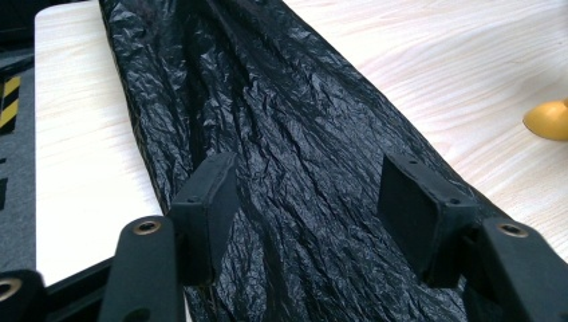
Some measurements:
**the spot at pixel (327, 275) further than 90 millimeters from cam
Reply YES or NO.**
YES

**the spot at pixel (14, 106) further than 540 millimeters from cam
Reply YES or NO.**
YES

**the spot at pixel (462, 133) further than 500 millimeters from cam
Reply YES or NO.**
NO

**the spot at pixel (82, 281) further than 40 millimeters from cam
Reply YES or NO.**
YES

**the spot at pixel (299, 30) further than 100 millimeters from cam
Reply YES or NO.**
YES

